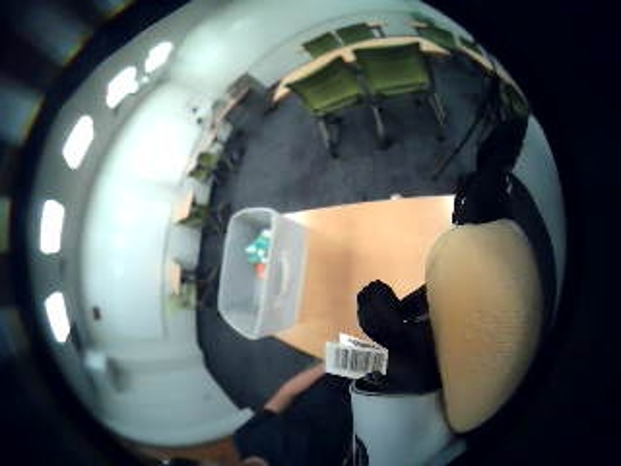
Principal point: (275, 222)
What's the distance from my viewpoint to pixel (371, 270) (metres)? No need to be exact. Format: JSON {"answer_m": 0.31}
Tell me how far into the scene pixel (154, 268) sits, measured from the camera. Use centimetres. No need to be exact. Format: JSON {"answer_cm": 195}
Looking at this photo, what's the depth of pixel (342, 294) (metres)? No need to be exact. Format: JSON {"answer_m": 0.35}
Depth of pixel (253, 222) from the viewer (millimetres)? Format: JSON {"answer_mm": 548}
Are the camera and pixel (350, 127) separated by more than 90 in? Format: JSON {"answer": false}
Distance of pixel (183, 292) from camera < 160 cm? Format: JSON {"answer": false}
